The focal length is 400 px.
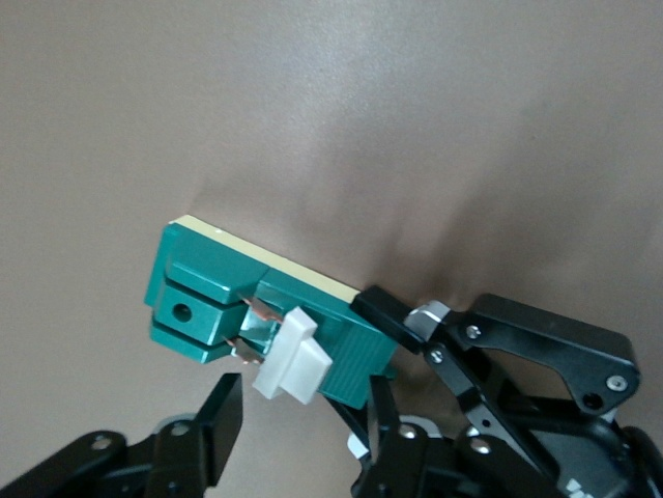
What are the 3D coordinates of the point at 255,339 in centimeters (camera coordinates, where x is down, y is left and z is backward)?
(4.0, 3.5, -18.1)

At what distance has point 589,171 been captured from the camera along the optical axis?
0.172 metres

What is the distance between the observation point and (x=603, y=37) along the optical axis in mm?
159

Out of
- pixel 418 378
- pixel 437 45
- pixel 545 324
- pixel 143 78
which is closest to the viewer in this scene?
pixel 545 324

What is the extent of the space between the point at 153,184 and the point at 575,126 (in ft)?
0.646

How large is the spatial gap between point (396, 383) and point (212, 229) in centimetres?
12.4

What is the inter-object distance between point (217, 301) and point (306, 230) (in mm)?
56

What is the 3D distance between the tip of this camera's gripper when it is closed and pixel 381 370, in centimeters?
3.7

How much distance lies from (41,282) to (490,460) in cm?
24.5

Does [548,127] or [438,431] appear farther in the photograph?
[438,431]

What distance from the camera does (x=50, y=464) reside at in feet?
0.333

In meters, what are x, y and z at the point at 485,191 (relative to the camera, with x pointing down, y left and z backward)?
(-0.027, -0.068, -0.180)

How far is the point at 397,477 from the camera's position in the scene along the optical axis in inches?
3.56

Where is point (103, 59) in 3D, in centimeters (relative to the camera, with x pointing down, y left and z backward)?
(-9.1, 11.0, -18.9)

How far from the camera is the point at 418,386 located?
0.212 metres

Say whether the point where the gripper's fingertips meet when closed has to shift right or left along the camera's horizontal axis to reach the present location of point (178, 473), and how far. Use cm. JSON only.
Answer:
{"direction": "left", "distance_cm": 2.5}

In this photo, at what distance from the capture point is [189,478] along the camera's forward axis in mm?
90

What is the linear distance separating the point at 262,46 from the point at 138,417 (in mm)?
221

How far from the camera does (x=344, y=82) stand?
0.579 feet

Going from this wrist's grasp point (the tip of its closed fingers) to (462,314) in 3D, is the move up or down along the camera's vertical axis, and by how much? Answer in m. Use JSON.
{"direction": "up", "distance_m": 0.034}

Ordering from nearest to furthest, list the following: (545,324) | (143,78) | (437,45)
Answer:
(545,324), (437,45), (143,78)

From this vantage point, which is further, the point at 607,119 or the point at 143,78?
the point at 143,78

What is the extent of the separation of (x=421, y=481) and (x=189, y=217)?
0.526 feet

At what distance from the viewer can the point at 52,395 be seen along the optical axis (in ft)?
0.812

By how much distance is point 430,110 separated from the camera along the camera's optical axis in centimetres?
17.5

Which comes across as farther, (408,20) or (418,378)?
(418,378)

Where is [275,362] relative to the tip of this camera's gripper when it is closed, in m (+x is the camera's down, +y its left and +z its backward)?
(-0.012, 0.015, -0.008)
